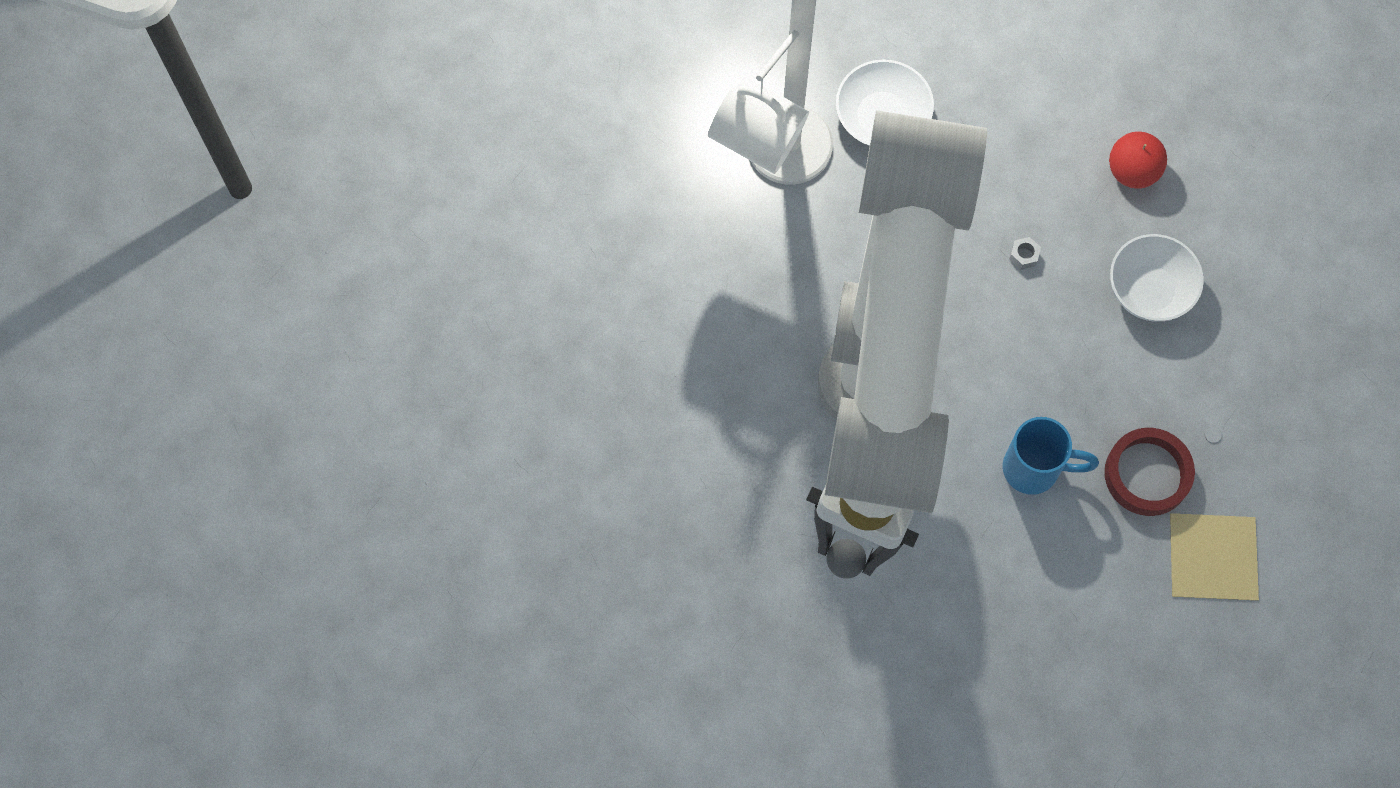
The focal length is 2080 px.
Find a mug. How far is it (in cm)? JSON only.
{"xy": [757, 124], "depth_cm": 225.6}
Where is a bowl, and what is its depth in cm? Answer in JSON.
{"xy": [1156, 277], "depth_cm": 247.4}
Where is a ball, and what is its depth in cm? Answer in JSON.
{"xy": [846, 558], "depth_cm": 206.5}
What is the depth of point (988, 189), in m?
2.514
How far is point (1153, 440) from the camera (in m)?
2.399
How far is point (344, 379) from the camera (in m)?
2.435
